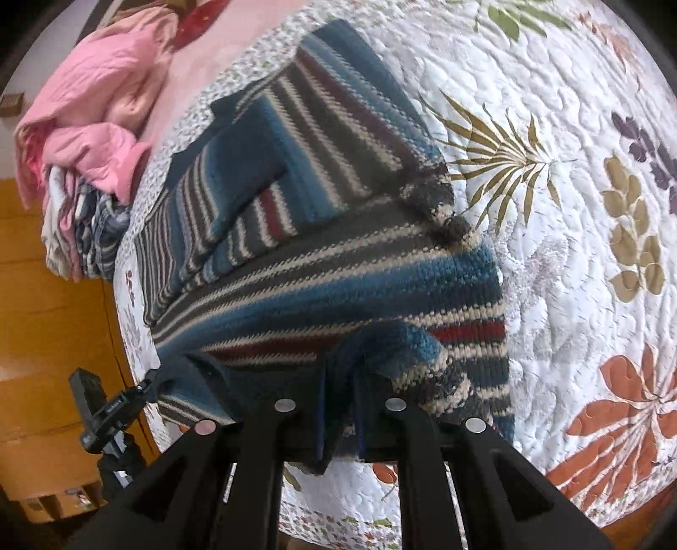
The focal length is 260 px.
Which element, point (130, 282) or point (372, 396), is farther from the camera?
point (130, 282)

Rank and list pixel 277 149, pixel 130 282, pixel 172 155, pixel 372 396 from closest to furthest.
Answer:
pixel 372 396 < pixel 277 149 < pixel 172 155 < pixel 130 282

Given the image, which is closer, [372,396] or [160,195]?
[372,396]

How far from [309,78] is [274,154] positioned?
0.075 metres

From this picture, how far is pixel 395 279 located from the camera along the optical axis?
16.7 cm

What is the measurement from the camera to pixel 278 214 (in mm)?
202

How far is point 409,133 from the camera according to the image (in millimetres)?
130

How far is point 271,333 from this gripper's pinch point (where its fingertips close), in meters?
0.119

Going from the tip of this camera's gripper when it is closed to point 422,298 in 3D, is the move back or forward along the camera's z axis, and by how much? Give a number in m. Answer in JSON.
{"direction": "forward", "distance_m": 0.028}

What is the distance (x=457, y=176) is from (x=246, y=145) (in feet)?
0.626

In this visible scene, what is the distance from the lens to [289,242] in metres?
0.208

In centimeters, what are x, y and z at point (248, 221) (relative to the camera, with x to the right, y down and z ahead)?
(-8.3, -6.1, 22.2)

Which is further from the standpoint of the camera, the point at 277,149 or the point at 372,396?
the point at 277,149

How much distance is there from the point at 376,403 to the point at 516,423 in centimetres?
12.5

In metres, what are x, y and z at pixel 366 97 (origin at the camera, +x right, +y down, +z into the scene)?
(0.019, -0.127, 0.139)

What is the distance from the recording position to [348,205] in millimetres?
167

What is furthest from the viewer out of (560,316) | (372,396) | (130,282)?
(130,282)

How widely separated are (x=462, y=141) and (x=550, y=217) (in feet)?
0.249

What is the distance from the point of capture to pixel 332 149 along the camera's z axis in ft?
0.545

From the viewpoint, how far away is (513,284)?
0.131 metres

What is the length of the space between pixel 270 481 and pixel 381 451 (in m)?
0.032

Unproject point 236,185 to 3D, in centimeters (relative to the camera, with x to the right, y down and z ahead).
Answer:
(-9.8, -9.9, 22.3)

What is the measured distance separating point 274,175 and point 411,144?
0.123m

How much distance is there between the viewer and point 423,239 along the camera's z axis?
0.506ft

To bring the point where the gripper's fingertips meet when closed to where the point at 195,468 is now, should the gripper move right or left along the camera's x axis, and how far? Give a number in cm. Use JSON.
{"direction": "left", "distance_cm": 3.7}

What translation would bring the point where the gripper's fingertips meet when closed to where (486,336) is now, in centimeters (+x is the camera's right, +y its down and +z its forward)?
(8.6, -0.8, 0.4)

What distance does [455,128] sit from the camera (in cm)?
13.9
